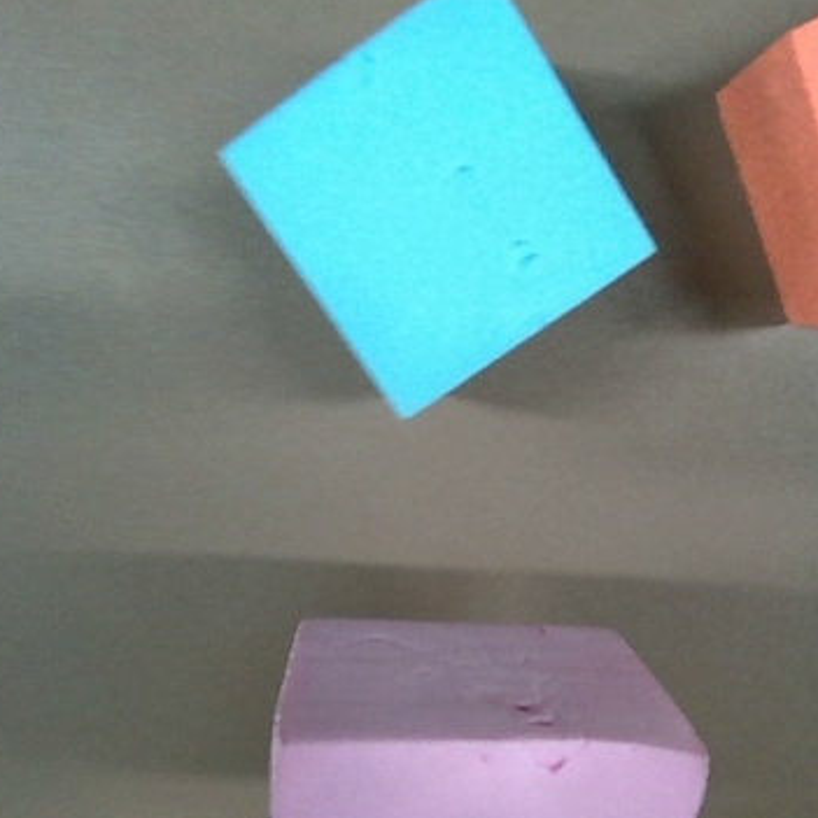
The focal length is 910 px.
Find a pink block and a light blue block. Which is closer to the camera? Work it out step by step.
Pink block: at (481, 781), depth ≈ 12.7 cm
Light blue block: at (434, 185), depth ≈ 16.8 cm
Compare the depths: 12.7 < 16.8
Closer: pink block
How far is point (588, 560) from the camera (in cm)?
25.2
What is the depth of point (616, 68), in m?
0.220
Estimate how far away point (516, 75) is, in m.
0.164
